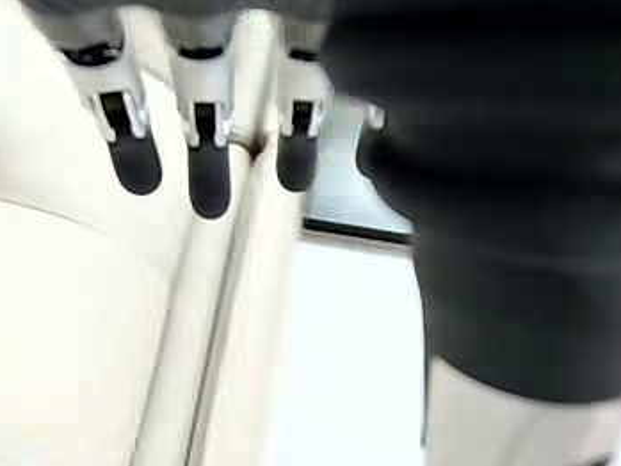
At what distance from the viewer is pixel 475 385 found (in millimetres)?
94

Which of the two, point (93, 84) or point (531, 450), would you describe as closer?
point (531, 450)

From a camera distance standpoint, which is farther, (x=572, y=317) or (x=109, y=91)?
(x=109, y=91)

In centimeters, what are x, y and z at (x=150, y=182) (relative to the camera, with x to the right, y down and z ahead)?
(-5.2, -1.6, 17.4)

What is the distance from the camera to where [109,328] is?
483 mm

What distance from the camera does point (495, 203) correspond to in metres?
0.070

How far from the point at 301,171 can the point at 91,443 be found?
36.4 centimetres

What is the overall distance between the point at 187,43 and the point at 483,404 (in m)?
0.110

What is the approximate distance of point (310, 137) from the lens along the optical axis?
17.9 cm

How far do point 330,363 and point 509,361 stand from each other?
0.668 meters

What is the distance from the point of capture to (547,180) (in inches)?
2.71

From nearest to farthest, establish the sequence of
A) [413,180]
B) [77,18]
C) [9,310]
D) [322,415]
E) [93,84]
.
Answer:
[413,180] → [77,18] → [93,84] → [9,310] → [322,415]

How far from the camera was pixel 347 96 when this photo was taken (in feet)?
0.253

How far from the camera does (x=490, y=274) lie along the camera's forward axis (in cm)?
7.7

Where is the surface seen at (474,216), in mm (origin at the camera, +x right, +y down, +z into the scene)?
(21, -2, 73)

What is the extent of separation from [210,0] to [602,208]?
5.8cm

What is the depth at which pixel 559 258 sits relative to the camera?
71 millimetres

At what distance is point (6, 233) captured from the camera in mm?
451

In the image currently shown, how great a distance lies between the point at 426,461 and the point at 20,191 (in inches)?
18.48

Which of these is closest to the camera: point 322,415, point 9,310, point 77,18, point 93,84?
point 77,18

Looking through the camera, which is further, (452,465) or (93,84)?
(93,84)

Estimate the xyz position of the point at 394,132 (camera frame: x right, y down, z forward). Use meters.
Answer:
(0.011, -0.013, 0.074)

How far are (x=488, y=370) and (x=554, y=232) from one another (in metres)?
0.032
